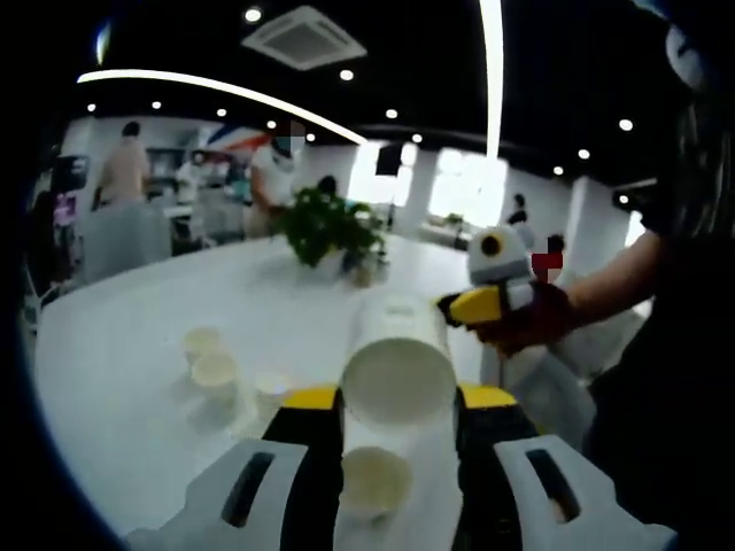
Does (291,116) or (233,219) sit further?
(291,116)

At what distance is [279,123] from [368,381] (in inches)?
252.66

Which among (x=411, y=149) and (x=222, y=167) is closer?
(x=222, y=167)

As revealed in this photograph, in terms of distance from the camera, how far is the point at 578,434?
20.5cm

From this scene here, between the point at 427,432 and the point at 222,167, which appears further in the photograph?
the point at 222,167

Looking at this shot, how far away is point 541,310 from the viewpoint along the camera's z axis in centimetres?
23.0

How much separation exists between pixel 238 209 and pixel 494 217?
4747mm

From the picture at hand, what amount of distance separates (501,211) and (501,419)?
5478mm

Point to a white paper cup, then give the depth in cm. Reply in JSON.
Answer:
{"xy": [399, 385], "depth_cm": 10.3}

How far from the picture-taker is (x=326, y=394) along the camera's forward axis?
0.102 m

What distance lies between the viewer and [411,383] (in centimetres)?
10.2

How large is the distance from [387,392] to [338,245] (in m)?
0.732

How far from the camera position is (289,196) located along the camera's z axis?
1.480 meters

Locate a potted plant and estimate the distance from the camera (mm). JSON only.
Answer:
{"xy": [333, 234], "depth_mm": 755}

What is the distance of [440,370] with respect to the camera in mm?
101

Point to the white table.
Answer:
(115,389)

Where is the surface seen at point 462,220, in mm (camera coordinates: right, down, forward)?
(1276, -1141, 4323)

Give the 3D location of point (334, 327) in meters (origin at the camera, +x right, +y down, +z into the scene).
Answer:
(-0.140, 0.108, 0.567)

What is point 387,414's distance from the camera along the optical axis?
0.332 feet

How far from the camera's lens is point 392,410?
101mm
